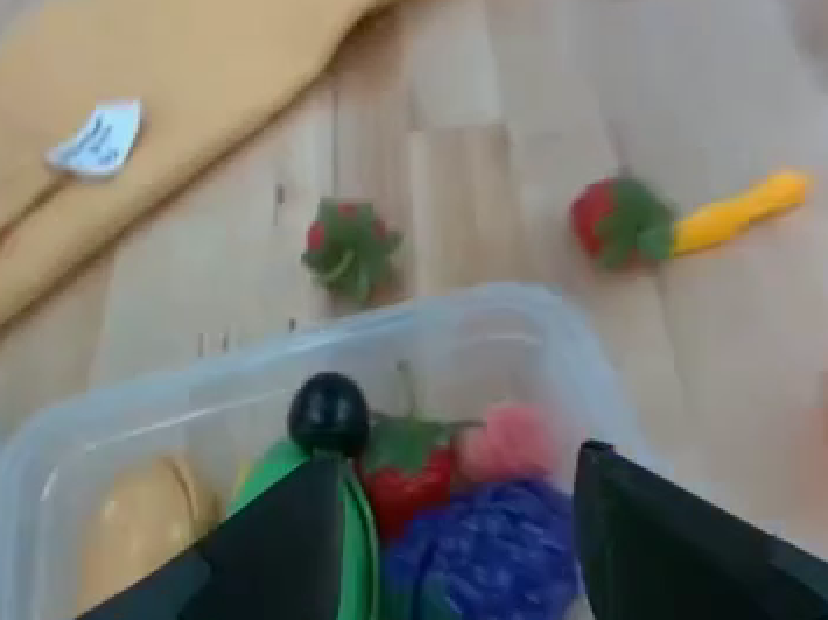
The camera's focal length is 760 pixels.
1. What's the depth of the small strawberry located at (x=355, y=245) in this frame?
27.9 centimetres
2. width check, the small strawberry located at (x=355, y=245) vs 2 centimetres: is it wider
yes
